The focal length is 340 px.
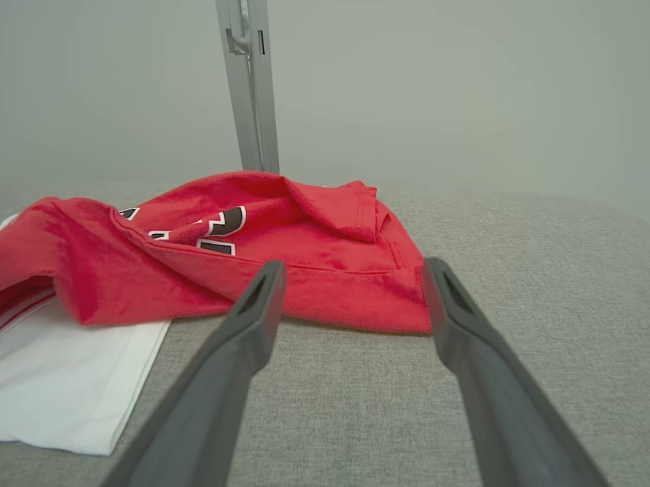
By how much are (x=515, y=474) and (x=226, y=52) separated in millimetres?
670

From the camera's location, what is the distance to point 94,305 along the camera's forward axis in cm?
20.8

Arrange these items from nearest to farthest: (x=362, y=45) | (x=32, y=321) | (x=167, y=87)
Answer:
(x=32, y=321) → (x=362, y=45) → (x=167, y=87)

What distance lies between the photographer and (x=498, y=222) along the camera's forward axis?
33.4 cm

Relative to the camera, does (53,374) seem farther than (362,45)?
No

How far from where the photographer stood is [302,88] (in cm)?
60.8

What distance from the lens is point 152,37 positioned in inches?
22.63

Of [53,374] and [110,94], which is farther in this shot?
[110,94]

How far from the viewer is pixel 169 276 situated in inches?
8.82

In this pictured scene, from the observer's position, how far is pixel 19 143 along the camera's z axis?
2.290 ft

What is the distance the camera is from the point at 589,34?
0.525 metres

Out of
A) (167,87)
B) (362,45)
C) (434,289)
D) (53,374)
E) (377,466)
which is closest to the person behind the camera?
(434,289)

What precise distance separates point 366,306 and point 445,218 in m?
0.168

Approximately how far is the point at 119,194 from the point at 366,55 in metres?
0.437

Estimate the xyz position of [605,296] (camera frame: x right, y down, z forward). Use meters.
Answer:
(0.212, 0.040, 0.248)

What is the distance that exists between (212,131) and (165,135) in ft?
0.308

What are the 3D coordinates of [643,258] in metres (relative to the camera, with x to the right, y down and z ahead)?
(0.289, 0.014, 0.293)

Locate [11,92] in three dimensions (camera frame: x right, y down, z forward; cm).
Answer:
(-58.8, -28.4, 64.0)

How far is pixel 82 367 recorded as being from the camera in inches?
7.59

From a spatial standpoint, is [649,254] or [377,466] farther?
[649,254]

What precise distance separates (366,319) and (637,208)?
815mm

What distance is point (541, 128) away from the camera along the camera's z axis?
2.025 feet

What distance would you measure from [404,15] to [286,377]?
57.4cm
